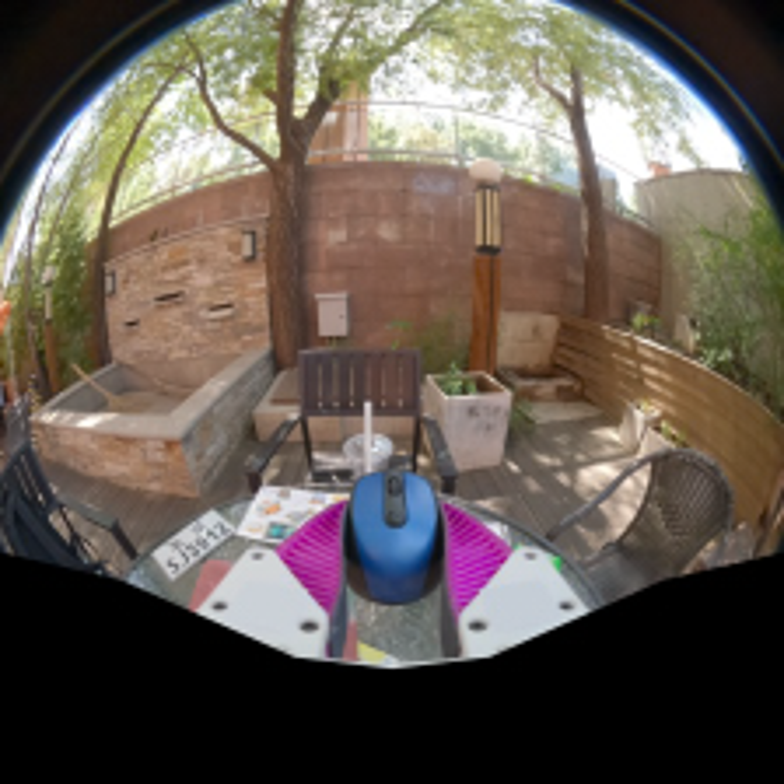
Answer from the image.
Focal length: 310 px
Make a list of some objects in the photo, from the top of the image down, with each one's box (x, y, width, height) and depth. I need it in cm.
1. wooden lamp post: [469, 158, 35, 216]; 168.6 cm
2. gray utility box: [315, 294, 35, 42]; 306.6 cm
3. dark wooden armchair: [245, 350, 213, 144]; 117.1 cm
4. white planter box: [424, 371, 87, 101]; 172.2 cm
5. white number card: [154, 511, 80, 70]; 44.4 cm

